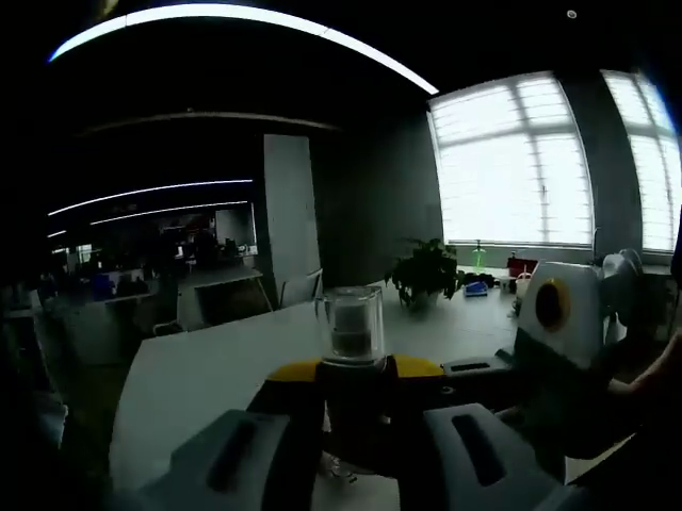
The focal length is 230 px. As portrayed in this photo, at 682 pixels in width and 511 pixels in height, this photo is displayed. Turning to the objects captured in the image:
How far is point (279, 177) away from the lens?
2850 millimetres

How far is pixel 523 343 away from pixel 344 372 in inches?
4.60

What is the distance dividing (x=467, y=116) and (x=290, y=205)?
254.4 cm

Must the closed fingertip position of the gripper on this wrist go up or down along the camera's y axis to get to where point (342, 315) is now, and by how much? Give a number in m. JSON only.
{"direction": "up", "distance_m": 0.024}

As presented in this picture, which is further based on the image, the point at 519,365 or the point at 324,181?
the point at 324,181

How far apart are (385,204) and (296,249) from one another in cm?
136.4

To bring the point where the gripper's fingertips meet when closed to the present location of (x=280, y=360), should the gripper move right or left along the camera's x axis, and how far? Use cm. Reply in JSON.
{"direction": "left", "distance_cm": 22.1}

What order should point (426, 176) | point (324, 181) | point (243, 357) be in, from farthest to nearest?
point (324, 181)
point (426, 176)
point (243, 357)

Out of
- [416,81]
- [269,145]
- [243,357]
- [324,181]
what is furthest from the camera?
[324,181]

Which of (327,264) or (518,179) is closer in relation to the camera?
(518,179)

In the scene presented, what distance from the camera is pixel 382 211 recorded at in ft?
10.00

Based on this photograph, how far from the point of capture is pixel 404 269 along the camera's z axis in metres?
1.04

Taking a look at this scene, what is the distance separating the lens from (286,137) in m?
2.86

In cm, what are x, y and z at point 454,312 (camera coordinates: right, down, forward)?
(51.0, 27.0, 94.2)

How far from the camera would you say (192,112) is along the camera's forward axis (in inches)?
69.10

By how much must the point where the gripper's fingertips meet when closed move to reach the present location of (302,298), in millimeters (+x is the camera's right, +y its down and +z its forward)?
(-292, 247, 1365)

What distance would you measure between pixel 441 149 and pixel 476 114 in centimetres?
64.6

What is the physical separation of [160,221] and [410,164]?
491.7cm

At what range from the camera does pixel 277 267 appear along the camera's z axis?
2.90 metres

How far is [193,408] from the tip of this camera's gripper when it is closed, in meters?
0.62

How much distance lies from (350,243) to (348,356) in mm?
3497

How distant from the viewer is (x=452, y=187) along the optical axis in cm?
229.6

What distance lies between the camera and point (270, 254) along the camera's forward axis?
2.87m

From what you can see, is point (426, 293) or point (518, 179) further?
point (518, 179)

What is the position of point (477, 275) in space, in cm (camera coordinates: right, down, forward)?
(81.6, 12.6, 121.2)

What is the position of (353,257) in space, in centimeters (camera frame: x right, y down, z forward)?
(12.2, 3.7, 356.3)

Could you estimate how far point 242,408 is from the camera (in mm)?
439
